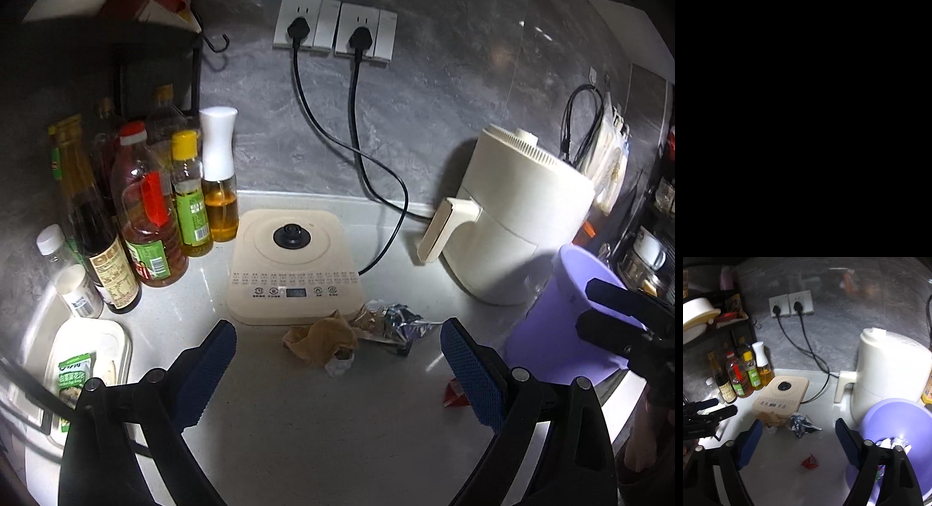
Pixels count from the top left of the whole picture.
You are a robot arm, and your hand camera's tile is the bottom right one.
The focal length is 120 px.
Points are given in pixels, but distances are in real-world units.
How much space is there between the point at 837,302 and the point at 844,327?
0.303 feet

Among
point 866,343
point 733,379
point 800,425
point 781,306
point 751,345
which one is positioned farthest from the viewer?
point 751,345

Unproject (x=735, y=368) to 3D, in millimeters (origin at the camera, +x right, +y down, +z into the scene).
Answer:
(-287, -55, 406)

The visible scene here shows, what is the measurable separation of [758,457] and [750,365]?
367mm

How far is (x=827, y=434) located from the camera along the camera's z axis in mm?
310

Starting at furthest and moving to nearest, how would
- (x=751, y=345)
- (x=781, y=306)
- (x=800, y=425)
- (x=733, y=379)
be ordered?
(x=751, y=345), (x=733, y=379), (x=781, y=306), (x=800, y=425)

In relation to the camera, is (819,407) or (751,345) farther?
(751,345)

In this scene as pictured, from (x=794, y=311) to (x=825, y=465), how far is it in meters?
0.497

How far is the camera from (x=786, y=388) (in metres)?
0.464

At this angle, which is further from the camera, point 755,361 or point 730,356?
point 755,361

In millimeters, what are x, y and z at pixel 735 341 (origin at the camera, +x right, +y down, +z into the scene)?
(-384, -222, 522)

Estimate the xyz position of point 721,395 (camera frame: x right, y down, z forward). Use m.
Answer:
(-0.394, 0.060, 0.437)

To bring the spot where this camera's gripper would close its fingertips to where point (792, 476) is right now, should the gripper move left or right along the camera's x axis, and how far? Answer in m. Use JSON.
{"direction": "left", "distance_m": 0.022}

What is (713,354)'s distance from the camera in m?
0.338

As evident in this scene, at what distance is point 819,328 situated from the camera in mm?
405

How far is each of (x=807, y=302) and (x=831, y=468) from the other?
19.87 inches

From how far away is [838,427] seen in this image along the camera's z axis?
0.335 ft

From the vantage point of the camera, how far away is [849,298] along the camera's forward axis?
0.311 metres

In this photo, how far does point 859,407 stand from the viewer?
295mm

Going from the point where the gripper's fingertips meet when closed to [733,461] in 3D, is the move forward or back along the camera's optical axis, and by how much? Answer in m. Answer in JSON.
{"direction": "back", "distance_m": 0.078}

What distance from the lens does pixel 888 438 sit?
0.655 feet

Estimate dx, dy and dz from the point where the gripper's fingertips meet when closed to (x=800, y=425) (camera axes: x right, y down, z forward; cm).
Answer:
(-0.9, 7.7, 18.0)

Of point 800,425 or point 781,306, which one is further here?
point 781,306

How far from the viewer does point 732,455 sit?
55 millimetres

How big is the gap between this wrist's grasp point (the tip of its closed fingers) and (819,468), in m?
0.195

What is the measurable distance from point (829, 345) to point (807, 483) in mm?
447

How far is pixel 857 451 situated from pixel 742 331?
61.6 cm
